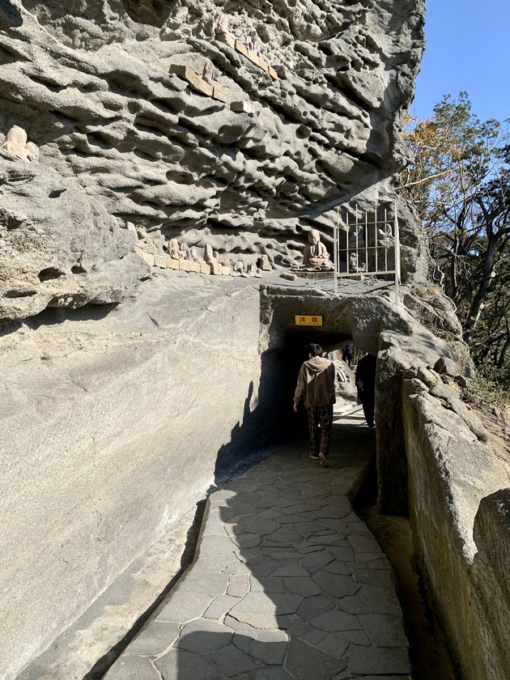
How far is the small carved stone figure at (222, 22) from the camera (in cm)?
814.1
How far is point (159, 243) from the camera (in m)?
8.21
